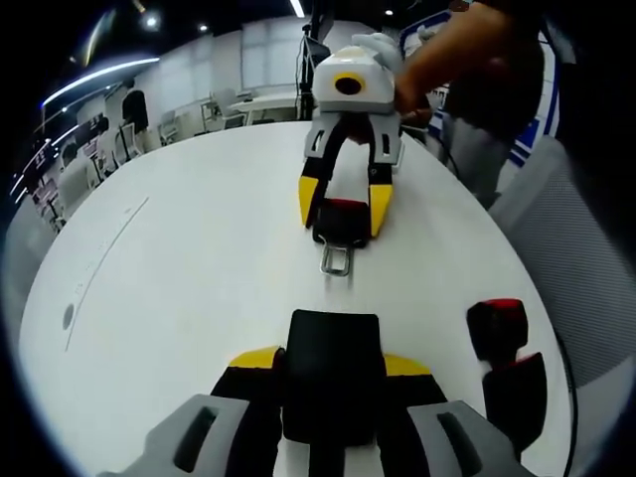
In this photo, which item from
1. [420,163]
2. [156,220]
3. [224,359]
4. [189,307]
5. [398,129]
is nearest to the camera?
[224,359]

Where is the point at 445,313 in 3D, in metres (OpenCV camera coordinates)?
(0.096, 0.049, 0.145)

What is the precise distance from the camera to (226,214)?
223mm

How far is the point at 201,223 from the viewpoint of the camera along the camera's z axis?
0.697ft

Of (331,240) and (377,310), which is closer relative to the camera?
(377,310)

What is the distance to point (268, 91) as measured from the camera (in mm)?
2957

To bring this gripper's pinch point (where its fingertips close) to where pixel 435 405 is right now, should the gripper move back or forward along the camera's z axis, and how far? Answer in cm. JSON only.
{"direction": "back", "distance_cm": 6.5}

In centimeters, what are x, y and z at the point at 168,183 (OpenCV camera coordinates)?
(-30.0, -13.2, 29.8)

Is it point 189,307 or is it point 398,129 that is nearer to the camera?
point 189,307

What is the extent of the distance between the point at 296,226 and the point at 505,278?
239mm

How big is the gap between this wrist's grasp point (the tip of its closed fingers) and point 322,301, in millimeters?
44

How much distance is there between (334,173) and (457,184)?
223 mm

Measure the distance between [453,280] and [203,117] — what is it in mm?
4524

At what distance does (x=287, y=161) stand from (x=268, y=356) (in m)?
0.312

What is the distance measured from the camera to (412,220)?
0.738ft

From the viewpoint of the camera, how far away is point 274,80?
110.67 inches

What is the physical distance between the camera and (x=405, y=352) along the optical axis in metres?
0.126

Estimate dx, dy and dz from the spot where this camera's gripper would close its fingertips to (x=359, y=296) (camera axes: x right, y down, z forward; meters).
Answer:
(0.021, -0.025, 0.041)

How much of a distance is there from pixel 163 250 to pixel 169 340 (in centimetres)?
11.1

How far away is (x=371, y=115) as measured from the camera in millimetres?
173

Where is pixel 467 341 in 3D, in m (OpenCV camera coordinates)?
(0.111, 0.070, 0.127)

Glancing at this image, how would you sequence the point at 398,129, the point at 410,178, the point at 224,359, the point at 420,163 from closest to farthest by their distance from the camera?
the point at 224,359 < the point at 398,129 < the point at 410,178 < the point at 420,163

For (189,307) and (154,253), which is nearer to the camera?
(189,307)

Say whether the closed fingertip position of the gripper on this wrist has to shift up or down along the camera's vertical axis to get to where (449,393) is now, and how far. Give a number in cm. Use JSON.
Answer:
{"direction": "down", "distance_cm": 3.8}

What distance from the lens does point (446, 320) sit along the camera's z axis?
141 millimetres

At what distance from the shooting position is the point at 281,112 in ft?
6.810

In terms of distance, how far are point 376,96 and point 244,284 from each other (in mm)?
199
